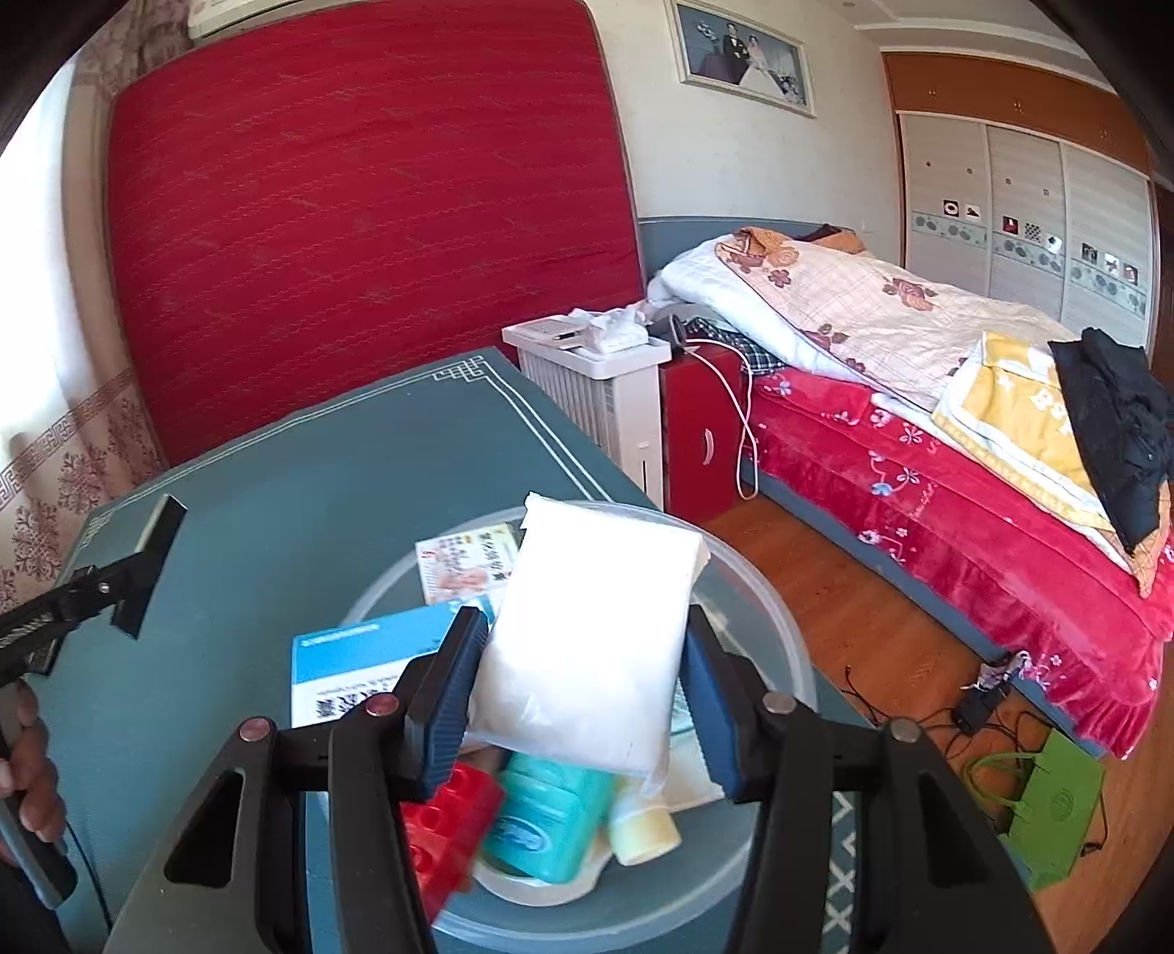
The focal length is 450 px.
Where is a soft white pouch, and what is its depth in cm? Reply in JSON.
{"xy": [577, 677], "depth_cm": 9.8}
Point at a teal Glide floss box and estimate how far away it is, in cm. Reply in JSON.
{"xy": [552, 813], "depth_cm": 11.5}
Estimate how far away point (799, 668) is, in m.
0.164
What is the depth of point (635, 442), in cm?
101.6
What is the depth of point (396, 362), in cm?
118.1
